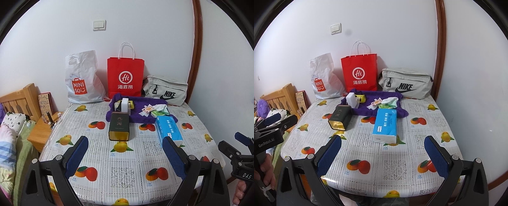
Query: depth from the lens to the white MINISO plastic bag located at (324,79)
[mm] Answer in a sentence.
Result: Looking through the camera, the white MINISO plastic bag located at (324,79) is about 532 millimetres away.
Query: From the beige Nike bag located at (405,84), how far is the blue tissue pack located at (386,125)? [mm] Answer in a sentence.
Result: The beige Nike bag located at (405,84) and the blue tissue pack located at (386,125) are 345 millimetres apart.
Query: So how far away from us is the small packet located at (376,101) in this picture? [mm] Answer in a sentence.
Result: The small packet located at (376,101) lies at roughly 561 millimetres from the camera.
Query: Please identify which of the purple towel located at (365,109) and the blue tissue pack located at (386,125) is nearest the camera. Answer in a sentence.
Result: Of the purple towel located at (365,109) and the blue tissue pack located at (386,125), the lower depth value goes to the blue tissue pack.
